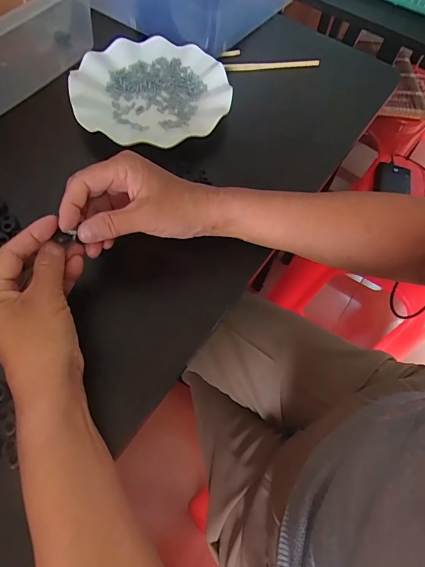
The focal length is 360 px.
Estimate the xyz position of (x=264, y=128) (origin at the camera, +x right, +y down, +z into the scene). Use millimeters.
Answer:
(81, -241, 567)

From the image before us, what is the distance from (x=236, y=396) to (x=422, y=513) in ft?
0.88

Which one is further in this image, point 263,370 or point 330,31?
point 330,31

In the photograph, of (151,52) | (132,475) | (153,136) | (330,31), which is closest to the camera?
(153,136)

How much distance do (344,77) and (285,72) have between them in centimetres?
9.1

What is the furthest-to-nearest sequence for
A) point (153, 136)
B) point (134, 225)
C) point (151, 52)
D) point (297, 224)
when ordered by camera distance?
point (151, 52) → point (153, 136) → point (297, 224) → point (134, 225)

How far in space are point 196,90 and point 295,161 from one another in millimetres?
220

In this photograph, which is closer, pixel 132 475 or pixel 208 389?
pixel 208 389

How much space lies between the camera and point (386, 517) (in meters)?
0.24

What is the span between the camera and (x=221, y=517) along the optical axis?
429mm

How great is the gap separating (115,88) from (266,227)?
0.28 meters

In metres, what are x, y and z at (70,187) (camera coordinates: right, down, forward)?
(-0.109, -0.073, 0.279)

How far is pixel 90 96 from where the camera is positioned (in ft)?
1.41

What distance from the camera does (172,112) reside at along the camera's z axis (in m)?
0.44

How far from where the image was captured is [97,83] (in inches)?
17.46

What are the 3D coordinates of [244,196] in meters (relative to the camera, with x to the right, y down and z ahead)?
(0.028, -0.076, 0.319)

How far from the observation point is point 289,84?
1.716 feet

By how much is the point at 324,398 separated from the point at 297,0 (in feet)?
2.08

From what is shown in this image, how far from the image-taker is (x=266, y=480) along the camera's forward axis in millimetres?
400

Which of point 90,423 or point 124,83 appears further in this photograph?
point 124,83

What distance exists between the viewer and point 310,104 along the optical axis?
21.49 inches

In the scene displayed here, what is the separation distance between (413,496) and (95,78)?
1.686 ft

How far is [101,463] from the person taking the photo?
239 mm
